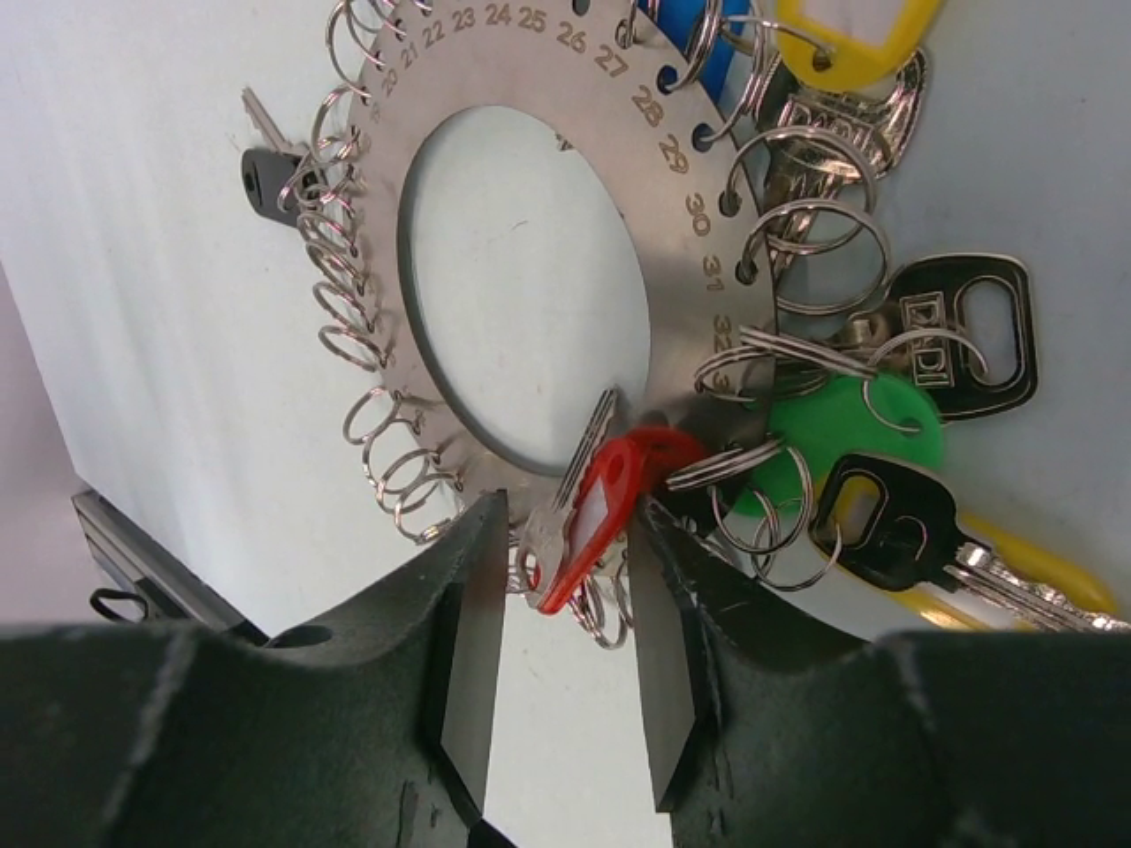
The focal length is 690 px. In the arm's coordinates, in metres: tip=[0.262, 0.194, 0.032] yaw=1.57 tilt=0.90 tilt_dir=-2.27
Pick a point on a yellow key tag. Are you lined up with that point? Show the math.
Yellow key tag: pixel (870, 36)
Going straight down, the gripper lands at: (581, 499)
Offset right in the picture: about 0.048 m
Offset up in the picture: about 0.086 m
Picture right, in the arm's axes = (cos(yaw), sin(yaw)) = (cos(1.57), sin(1.57)) = (0.001, 1.000)
Picture up, in the arm's axes = (-sin(yaw), cos(yaw)) = (-1.000, 0.001)
Move = offset right * picture right + offset up * picture up = 0.048 * (0.001, 1.000) + 0.086 * (-1.000, 0.001) = (-0.086, 0.048) m
Target = tip + move = (0.262, 0.194) + (-0.086, 0.048) = (0.176, 0.242) m
Length of the move = sqrt((-0.086)^2 + 0.048^2) = 0.098 m
Lined up (within 0.02 m)? 0.098 >= 0.02, so no
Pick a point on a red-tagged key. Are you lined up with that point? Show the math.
Red-tagged key: pixel (638, 460)
Going straight down, the gripper lands at: (581, 499)
Offset right in the picture: about 0.017 m
Offset up in the picture: about 0.015 m
Picture right, in the arm's axes = (cos(yaw), sin(yaw)) = (cos(1.57), sin(1.57)) = (0.001, 1.000)
Picture up, in the arm's axes = (-sin(yaw), cos(yaw)) = (-1.000, 0.001)
Move = offset right * picture right + offset up * picture up = 0.017 * (0.001, 1.000) + 0.015 * (-1.000, 0.001) = (-0.015, 0.017) m
Target = tip + move = (0.262, 0.194) + (-0.015, 0.017) = (0.247, 0.211) m
Length of the move = sqrt((-0.015)^2 + 0.017^2) = 0.023 m
Lined up (within 0.02 m)? 0.023 >= 0.02, so no
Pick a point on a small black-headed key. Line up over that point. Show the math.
Small black-headed key: pixel (912, 543)
Going straight down, the gripper lands at: (581, 499)
Offset right in the picture: about 0.066 m
Offset up in the picture: about 0.012 m, ignoring height (the point only appears below the landing spot because of the viewpoint)
Picture right, in the arm's axes = (cos(yaw), sin(yaw)) = (cos(1.57), sin(1.57)) = (0.001, 1.000)
Picture up, in the arm's axes = (-sin(yaw), cos(yaw)) = (-1.000, 0.001)
Move = offset right * picture right + offset up * picture up = 0.066 * (0.001, 1.000) + 0.012 * (-1.000, 0.001) = (-0.012, 0.066) m
Target = tip + move = (0.262, 0.194) + (-0.012, 0.066) = (0.250, 0.260) m
Length of the move = sqrt((-0.012)^2 + 0.066^2) = 0.067 m
Lined up to begin with (within 0.02 m)? 0.067 >= 0.02, so no
